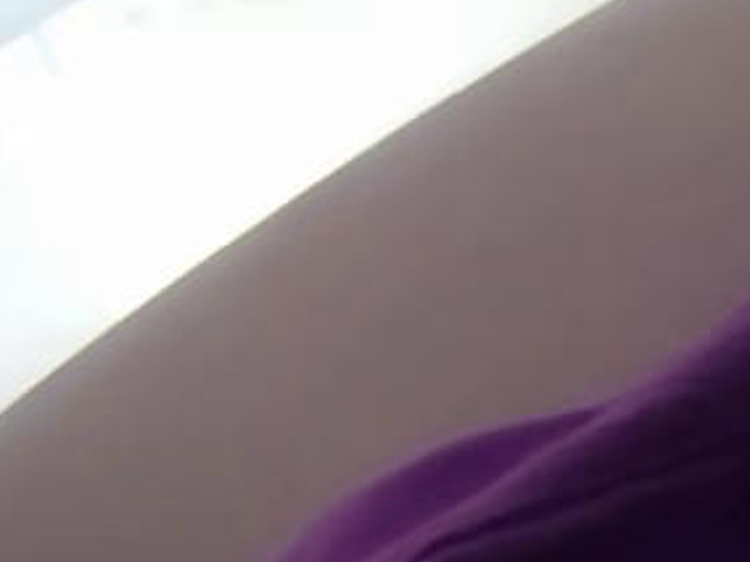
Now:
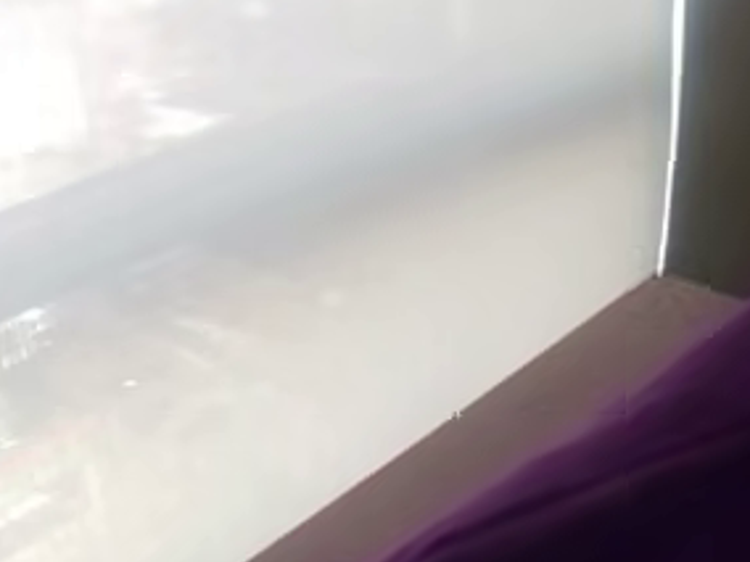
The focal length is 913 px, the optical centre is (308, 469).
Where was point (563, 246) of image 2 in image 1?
out of view
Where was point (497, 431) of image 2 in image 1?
[573, 66]
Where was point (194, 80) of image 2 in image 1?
out of view
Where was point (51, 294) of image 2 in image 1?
out of view
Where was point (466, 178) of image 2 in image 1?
out of view
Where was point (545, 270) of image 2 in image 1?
out of view
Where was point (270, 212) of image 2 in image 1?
out of view
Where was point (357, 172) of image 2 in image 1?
out of view
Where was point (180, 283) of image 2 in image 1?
out of view
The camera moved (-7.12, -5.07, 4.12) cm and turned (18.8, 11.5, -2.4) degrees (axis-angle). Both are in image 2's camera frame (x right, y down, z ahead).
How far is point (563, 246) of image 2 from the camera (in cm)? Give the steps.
Same point in image 1: out of view, so can't triangulate
Depth ≈ 101.5 cm
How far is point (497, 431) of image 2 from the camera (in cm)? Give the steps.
Same point in image 1: (573, 66)
Lens distortion: too large to triangulate
Depth ≈ 69.4 cm
